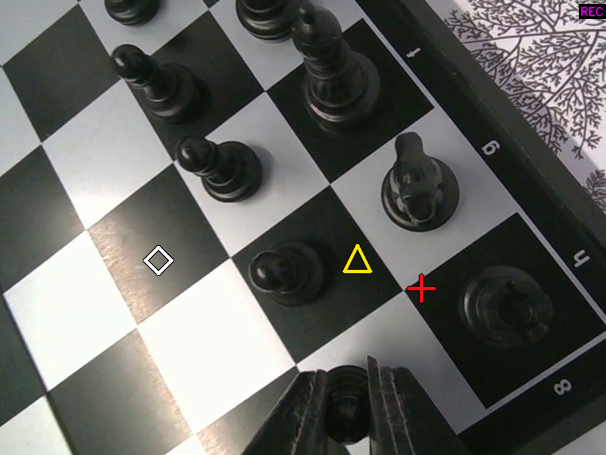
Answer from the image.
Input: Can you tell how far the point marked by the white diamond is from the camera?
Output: around 5.0 inches
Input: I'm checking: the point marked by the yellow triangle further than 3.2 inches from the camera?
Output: yes
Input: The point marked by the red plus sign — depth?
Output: around 4.2 inches
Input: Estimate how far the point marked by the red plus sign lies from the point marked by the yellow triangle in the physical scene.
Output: around 0.7 inches
